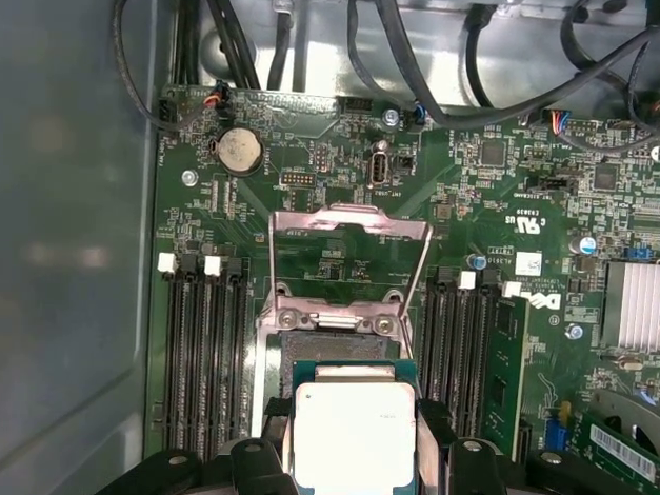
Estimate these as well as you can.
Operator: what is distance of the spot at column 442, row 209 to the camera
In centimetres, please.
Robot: 20.6 cm
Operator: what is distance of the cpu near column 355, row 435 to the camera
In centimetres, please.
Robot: 14.0 cm
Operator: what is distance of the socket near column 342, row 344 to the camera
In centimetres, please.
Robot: 20.3 cm
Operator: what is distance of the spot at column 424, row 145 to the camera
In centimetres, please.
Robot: 20.6 cm
